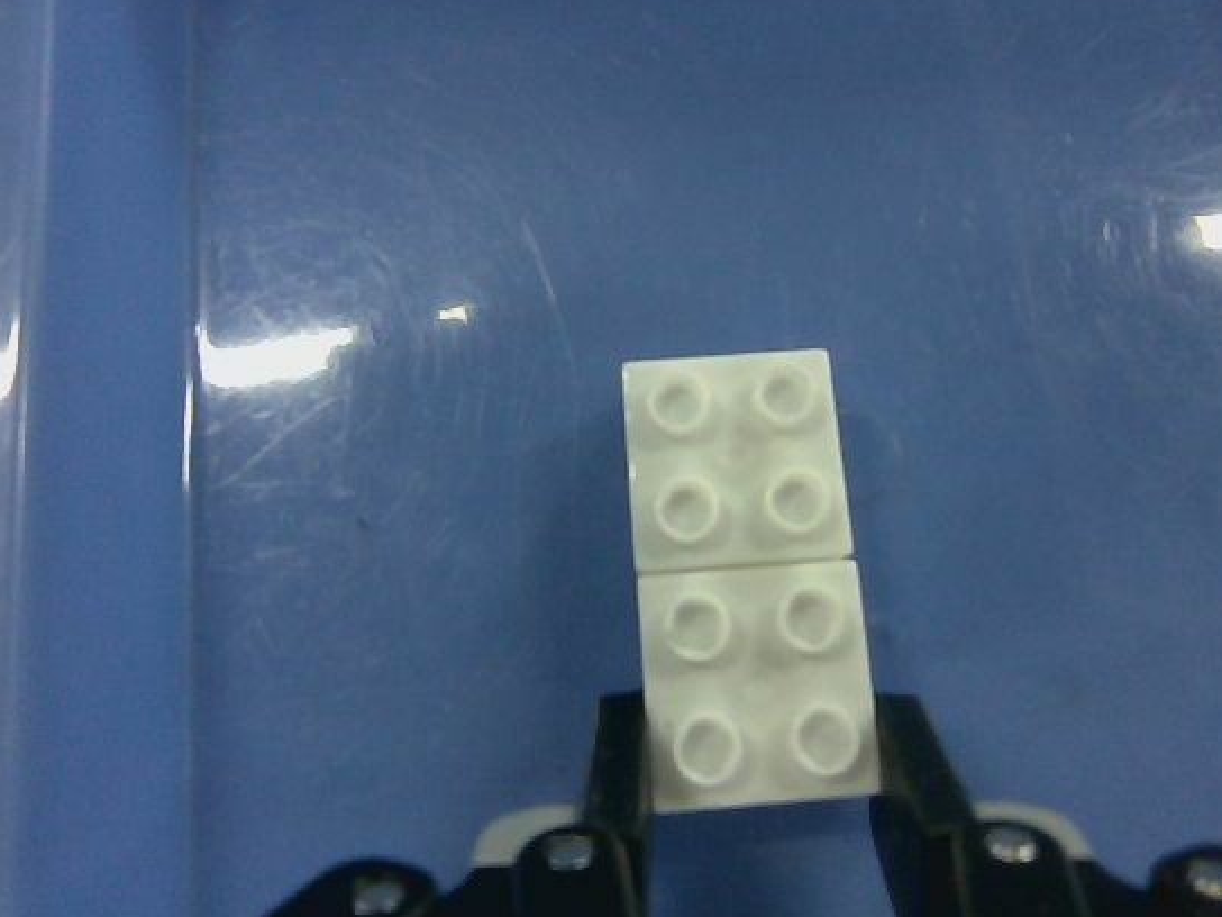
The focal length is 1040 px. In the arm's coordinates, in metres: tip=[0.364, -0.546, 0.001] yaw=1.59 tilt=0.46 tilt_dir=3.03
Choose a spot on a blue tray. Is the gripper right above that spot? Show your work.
Blue tray: at (95, 407)
Spot straight below the gripper: (759, 760)
Offset right in the image ≈ -0.101 m
Offset up in the image ≈ 0.053 m
Image right, in the arm's axes = (cos(yaw), sin(yaw)) = (cos(1.59), sin(1.59)) = (-0.019, 1.000)
Image up, in the arm's axes = (-sin(yaw), cos(yaw)) = (-1.000, -0.019)
Move = offset right · image right + offset up · image up = -0.101 · (-0.019, 1.000) + 0.053 · (-1.000, -0.019) = (-0.051, -0.102) m
New position = tip + move = (0.364, -0.546) + (-0.051, -0.102) = (0.313, -0.648) m
Distance to move = √((-0.051)² + (-0.102)²) = 0.114 m
Lined up (within 0.02 m)? 0.114 ≥ 0.02, so no
